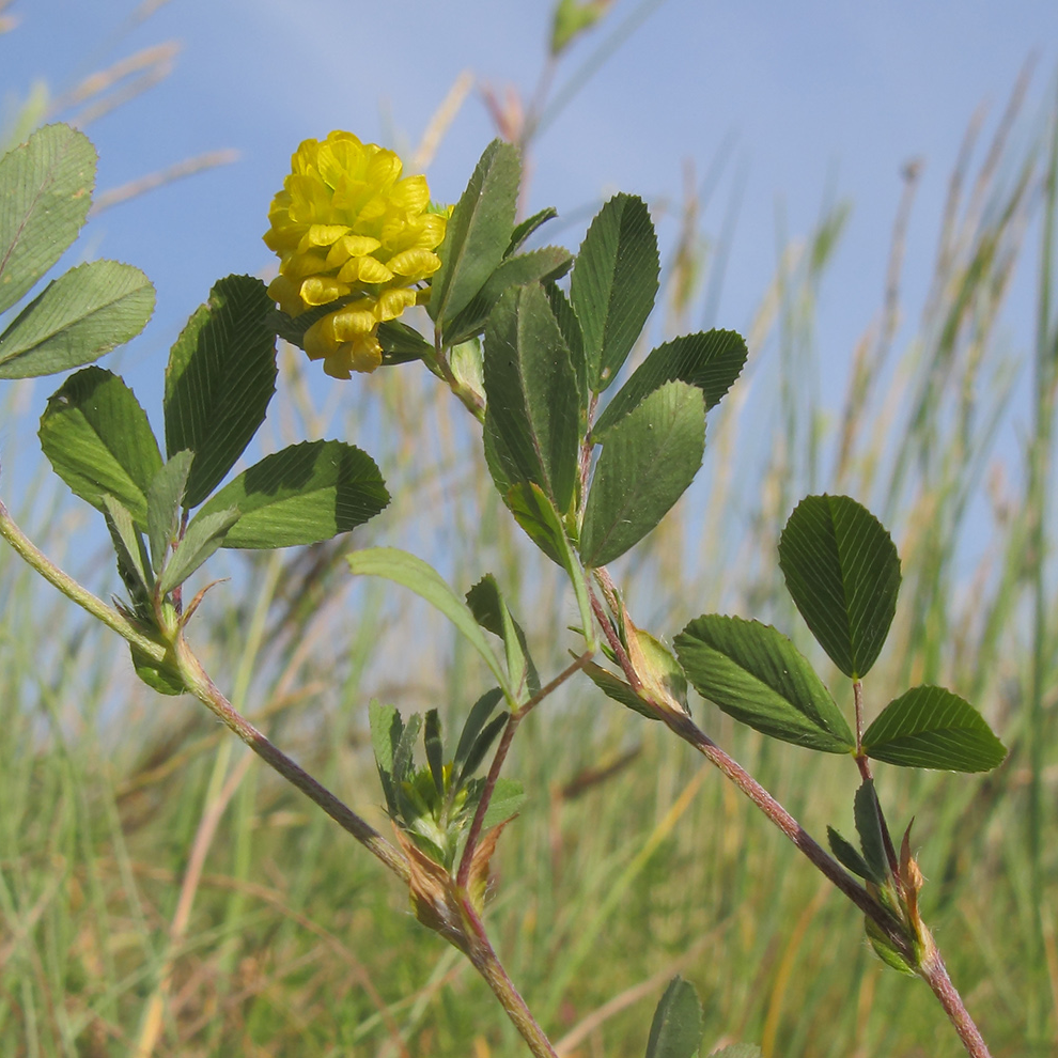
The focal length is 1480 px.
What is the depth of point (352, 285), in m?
0.077
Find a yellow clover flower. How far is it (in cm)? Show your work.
Pixel: (352, 246)
Edge pixels: (346, 377), (352, 135)
Apparent size = √((352 − 346)² + (377 − 135)²) = 242 px
Actual size ≈ 1.3 cm
Depth = focal length × actual size / apparent size = 1480 × 1.3 / 242 = 8.0 cm
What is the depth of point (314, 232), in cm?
7.6
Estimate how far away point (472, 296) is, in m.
0.081
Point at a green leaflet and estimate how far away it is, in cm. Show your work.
Pixel: (220, 380)
Edge pixels: (190, 506), (245, 276)
Apparent size = √((245 − 190)² + (506 − 276)²) = 236 px
Actual size ≈ 1.3 cm
Depth = focal length × actual size / apparent size = 1480 × 1.3 / 236 = 8.2 cm
